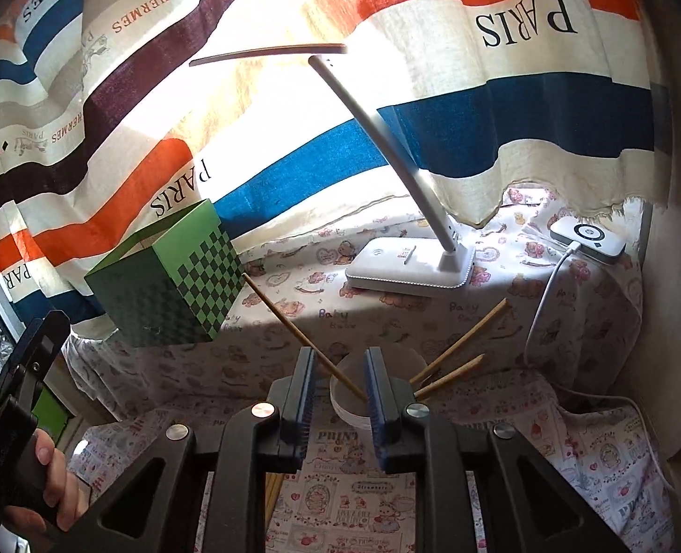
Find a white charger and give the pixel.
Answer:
(588, 237)

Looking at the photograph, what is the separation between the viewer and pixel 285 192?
34.5 cm

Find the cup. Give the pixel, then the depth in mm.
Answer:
(401, 364), 287 mm

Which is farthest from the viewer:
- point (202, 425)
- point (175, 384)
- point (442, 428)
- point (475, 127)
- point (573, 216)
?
point (175, 384)

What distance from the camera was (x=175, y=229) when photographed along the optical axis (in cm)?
27.2

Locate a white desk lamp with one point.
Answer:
(411, 265)

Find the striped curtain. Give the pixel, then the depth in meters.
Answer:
[434,130], 0.186 meters

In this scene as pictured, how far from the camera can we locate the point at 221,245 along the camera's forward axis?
0.357 metres

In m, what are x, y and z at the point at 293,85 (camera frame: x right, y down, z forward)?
(-0.052, -0.210, 0.261)

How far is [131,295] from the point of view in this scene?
277mm

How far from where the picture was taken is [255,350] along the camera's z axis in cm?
33.5

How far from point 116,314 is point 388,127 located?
1.315 ft

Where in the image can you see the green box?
(168, 284)

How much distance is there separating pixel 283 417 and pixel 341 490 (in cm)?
25.7

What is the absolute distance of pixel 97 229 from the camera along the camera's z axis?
32.0 centimetres

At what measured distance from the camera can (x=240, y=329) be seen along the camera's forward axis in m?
0.318

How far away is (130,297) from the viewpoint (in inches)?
10.98

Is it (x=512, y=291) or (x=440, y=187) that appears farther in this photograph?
(x=512, y=291)

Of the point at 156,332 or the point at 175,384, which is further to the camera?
the point at 175,384

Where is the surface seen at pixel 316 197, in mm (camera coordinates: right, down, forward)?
(-30, -99, 350)

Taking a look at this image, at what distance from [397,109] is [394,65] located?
43 mm

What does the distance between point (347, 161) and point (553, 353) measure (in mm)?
362
